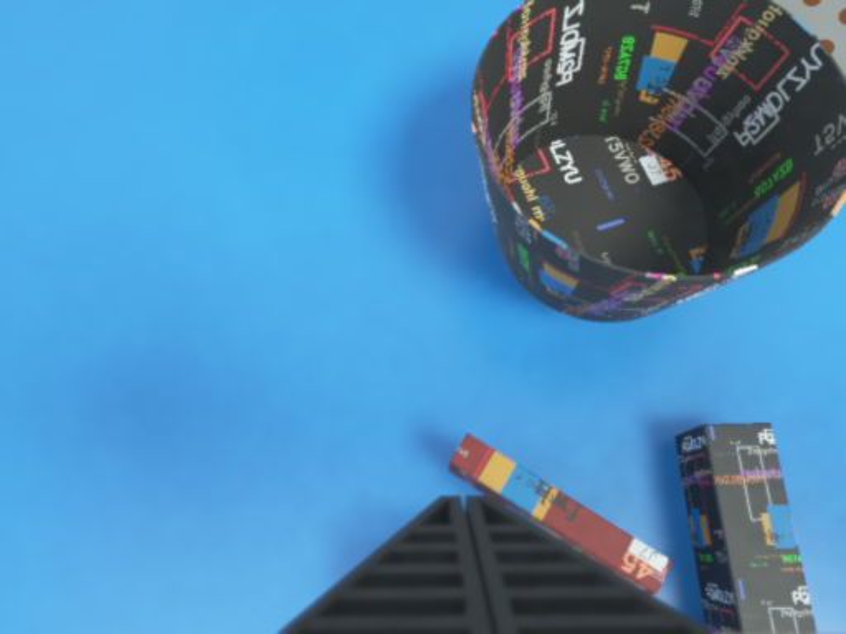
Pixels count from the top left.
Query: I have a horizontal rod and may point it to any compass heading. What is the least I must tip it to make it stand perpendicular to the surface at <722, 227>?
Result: 11°
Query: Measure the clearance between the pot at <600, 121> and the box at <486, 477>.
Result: 7.8 centimeters
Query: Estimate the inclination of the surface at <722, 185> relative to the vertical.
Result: 11°
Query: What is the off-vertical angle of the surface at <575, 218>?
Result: 90°
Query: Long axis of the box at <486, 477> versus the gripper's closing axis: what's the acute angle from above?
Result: 33°
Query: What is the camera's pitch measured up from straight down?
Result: 20°
